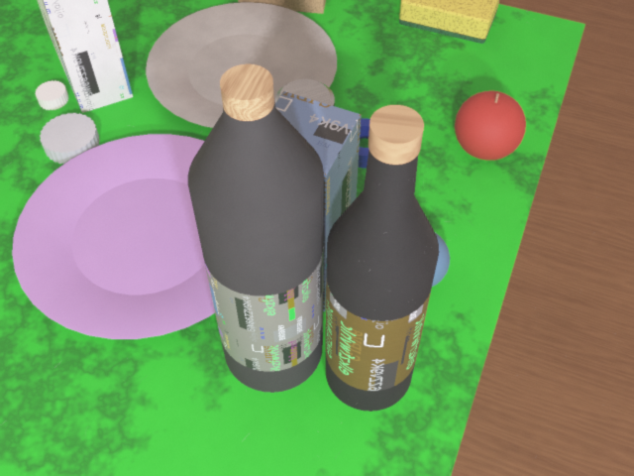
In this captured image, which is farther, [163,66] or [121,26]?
[121,26]

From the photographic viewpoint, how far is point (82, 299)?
0.69m

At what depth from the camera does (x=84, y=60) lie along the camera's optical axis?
0.80 meters

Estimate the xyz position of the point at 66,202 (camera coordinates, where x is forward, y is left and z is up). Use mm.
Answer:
(763, 252, 35)

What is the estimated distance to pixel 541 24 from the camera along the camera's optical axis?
0.94 metres

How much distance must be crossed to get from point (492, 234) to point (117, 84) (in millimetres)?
441

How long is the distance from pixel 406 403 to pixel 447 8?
0.50 m

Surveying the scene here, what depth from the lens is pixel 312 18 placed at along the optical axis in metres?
0.95

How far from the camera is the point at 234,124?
1.427 feet

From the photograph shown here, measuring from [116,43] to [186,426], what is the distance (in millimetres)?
417

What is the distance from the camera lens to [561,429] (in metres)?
1.49

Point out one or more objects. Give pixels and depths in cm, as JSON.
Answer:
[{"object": "bottle", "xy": [262, 234], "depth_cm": 46.9}, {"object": "cap", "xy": [52, 95], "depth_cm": 85.1}]

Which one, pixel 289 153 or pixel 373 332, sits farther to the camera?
pixel 373 332

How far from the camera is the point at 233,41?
3.022 feet

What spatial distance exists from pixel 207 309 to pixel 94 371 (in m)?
0.11

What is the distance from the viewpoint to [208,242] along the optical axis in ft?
1.64

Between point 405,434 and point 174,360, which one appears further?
point 174,360

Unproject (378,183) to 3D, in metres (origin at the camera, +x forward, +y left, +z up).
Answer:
(0.443, -0.036, 0.032)
